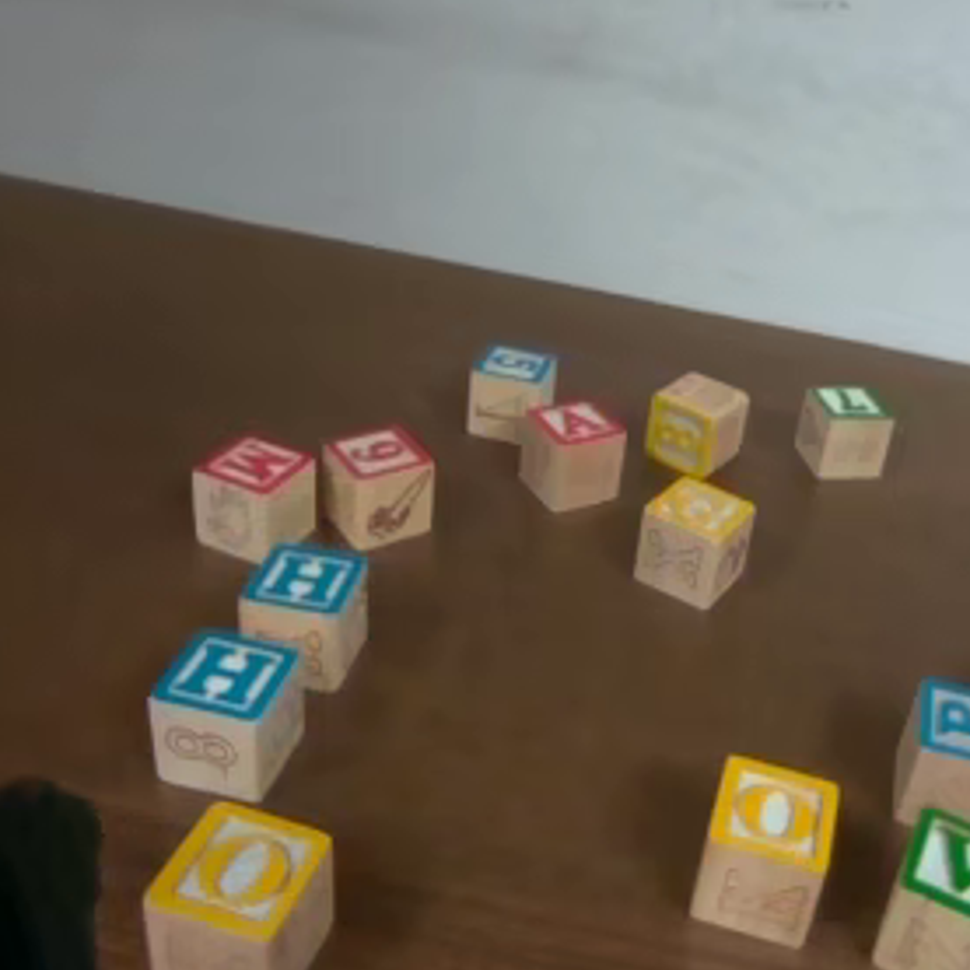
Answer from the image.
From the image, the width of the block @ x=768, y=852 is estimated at 3.0 centimeters.
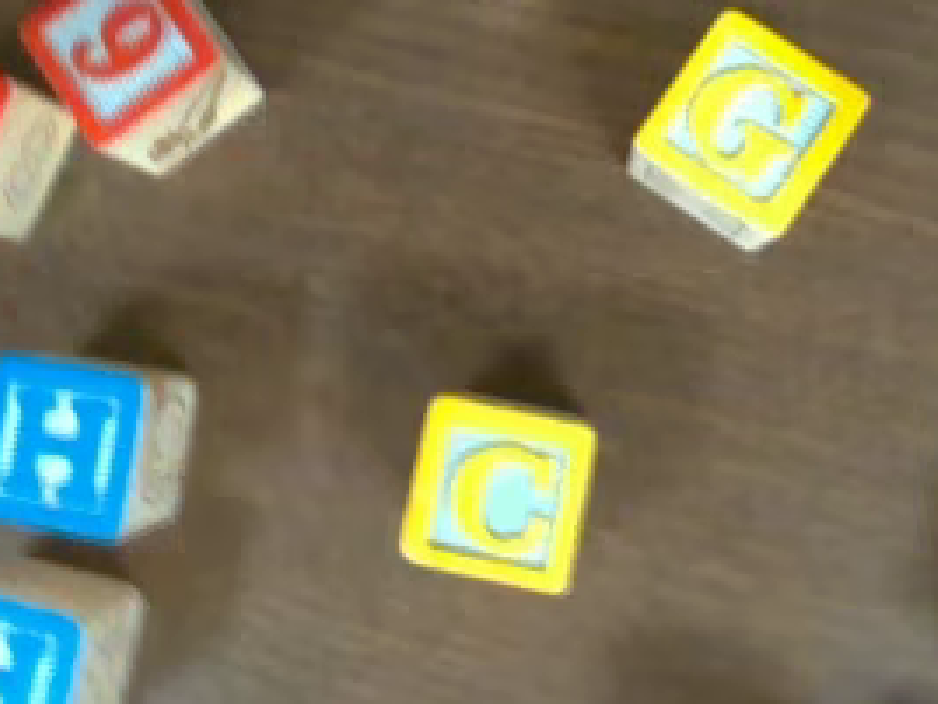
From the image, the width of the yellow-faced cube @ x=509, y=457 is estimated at 3.1 centimeters.
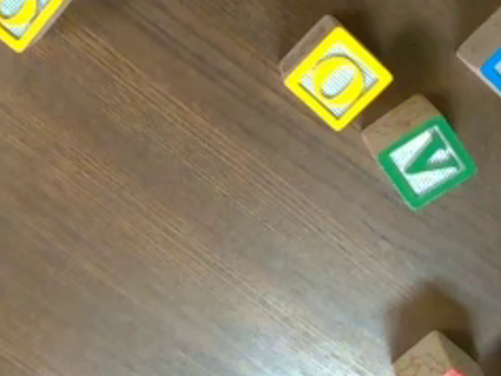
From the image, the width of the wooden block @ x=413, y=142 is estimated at 2.9 centimeters.
